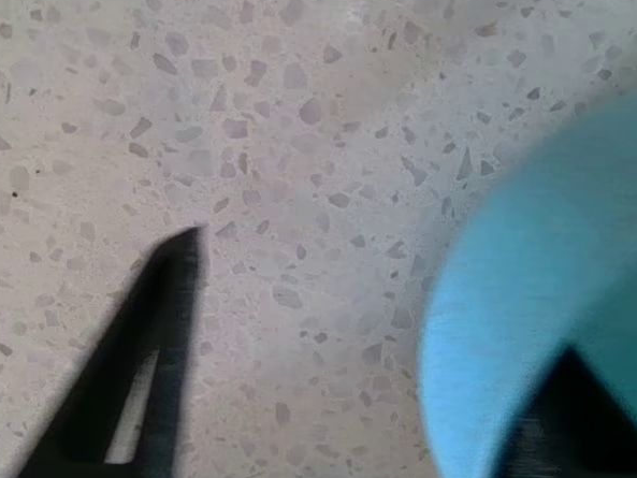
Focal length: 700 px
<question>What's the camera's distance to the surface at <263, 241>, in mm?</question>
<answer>approx. 135 millimetres</answer>
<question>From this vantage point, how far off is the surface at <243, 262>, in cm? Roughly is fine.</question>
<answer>approx. 14 centimetres</answer>
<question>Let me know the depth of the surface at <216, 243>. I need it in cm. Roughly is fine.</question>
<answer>approx. 13 centimetres</answer>
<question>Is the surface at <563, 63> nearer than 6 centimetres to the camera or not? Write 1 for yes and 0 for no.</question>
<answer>0</answer>
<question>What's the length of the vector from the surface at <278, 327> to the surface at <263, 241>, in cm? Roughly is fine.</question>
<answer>approx. 2 centimetres</answer>
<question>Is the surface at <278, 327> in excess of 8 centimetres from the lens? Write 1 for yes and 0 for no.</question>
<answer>1</answer>
